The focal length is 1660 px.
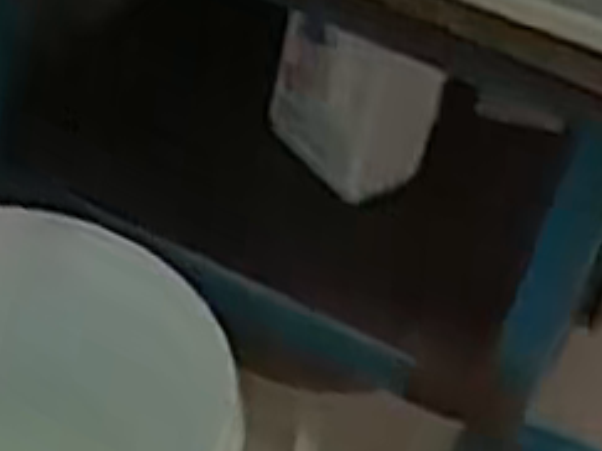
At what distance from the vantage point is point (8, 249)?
1085mm

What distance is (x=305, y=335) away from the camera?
1.047 m

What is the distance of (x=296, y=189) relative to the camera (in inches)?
47.07

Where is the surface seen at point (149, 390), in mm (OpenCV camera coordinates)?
(-105, 114, 1151)

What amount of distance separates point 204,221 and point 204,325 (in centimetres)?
19.0

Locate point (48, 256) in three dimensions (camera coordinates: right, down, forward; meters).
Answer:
(-0.165, 0.020, 1.078)

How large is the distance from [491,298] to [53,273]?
49.0cm

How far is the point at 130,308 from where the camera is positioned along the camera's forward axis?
3.543 ft

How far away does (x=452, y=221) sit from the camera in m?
1.324

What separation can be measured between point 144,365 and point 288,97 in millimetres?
230

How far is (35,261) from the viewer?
3.572 ft

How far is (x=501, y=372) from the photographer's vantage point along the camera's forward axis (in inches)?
60.63

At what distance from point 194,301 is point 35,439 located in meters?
0.252

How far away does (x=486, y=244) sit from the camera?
4.457 ft

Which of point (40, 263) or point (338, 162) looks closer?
point (40, 263)

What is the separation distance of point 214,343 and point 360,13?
26.3cm

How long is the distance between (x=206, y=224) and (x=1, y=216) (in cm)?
22.3

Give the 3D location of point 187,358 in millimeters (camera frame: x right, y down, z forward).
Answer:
(-76, 88, 1102)

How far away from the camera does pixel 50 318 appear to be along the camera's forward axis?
1.132 m
